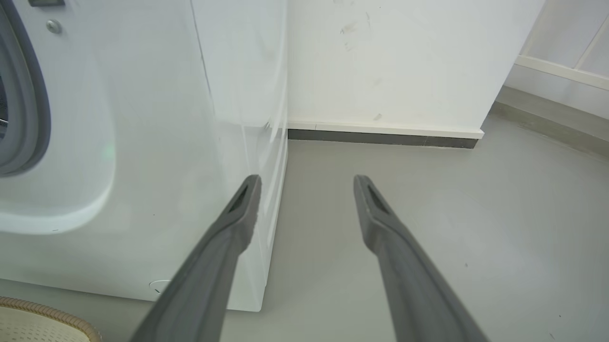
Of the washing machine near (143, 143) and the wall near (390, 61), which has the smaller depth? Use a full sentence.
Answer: In this photo, of the washing machine near (143, 143) and the wall near (390, 61), the one closer to the camera is the washing machine.
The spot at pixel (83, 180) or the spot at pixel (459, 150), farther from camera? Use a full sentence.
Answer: Given the spot at pixel (83, 180) and the spot at pixel (459, 150), the farther one from the lens is the spot at pixel (459, 150).
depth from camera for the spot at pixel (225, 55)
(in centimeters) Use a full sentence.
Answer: From the lens, the spot at pixel (225, 55) is about 17.2 centimeters away.
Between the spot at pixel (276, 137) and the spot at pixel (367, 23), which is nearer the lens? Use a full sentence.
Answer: Measured from the camera, the closer of the spot at pixel (367, 23) and the spot at pixel (276, 137) is the spot at pixel (276, 137).
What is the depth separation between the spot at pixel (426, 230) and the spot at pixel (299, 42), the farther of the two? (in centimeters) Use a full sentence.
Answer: Along the optical axis, the spot at pixel (299, 42) is offset behind the spot at pixel (426, 230) by 9.2 centimeters.
